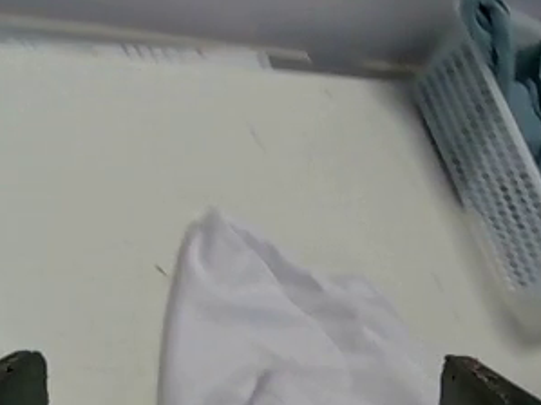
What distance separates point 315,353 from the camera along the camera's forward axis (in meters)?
0.53

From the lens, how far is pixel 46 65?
19.49 inches

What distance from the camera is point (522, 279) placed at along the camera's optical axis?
72.3cm

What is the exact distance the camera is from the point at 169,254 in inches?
19.10

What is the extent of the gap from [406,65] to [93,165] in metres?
0.47

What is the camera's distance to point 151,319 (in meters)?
0.45

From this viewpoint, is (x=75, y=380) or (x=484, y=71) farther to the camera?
(x=484, y=71)

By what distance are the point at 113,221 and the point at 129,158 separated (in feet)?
0.18

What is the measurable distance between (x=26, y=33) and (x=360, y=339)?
33.3cm

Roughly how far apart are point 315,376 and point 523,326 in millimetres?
334

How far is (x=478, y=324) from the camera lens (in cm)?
68.9

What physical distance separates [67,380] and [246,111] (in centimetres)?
29.7

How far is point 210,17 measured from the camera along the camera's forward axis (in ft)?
1.99

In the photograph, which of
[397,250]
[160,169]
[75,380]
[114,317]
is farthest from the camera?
[397,250]

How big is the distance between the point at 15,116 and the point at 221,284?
17.4cm

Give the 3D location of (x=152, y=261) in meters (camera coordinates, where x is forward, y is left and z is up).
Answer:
(0.472, 0.078, -0.040)

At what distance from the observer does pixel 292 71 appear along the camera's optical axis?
27.01 inches

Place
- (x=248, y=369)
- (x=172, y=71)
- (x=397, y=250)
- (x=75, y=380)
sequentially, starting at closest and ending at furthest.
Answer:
(x=75, y=380), (x=248, y=369), (x=172, y=71), (x=397, y=250)

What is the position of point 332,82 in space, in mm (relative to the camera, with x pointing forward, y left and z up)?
(720, -61, 117)

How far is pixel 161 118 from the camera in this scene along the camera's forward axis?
1.777 feet

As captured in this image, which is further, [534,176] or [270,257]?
[534,176]

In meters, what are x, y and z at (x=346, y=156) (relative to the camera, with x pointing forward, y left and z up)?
(0.677, -0.071, 0.042)

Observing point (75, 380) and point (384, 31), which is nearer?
point (75, 380)
